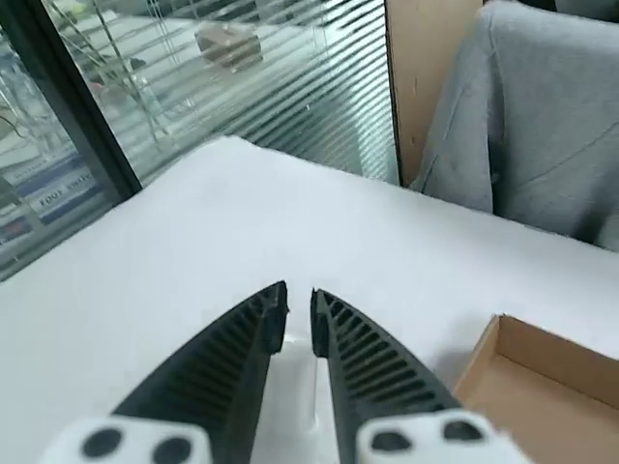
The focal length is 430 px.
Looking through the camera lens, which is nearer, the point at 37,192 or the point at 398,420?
the point at 398,420

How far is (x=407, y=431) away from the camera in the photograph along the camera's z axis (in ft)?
0.241

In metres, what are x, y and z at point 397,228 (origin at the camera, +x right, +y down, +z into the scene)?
(0.092, -0.004, 0.495)

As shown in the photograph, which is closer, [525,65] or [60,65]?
[525,65]

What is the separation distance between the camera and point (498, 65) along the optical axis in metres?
0.411

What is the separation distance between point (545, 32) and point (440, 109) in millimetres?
132

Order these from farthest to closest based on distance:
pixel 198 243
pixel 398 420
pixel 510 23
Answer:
1. pixel 198 243
2. pixel 510 23
3. pixel 398 420

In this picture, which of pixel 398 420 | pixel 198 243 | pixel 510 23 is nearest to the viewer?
pixel 398 420

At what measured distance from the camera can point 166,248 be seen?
524 millimetres

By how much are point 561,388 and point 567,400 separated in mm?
10

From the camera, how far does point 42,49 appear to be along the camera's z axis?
0.559m

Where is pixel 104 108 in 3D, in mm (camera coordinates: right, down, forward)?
(-318, -186, 657)

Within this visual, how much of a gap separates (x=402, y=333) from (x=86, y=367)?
300 millimetres

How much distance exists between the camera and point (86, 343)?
438mm

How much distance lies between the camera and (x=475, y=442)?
72mm

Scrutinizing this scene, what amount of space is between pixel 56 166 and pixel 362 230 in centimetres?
45.2

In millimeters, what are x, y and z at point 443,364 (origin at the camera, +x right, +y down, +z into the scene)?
(106, 111, 366)

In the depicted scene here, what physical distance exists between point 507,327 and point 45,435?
1.297 ft

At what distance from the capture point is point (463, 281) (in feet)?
1.399

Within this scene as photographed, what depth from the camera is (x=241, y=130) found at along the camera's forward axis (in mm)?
880

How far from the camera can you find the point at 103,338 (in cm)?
44.0

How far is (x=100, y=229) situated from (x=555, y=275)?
535 millimetres

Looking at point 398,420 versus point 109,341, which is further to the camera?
point 109,341
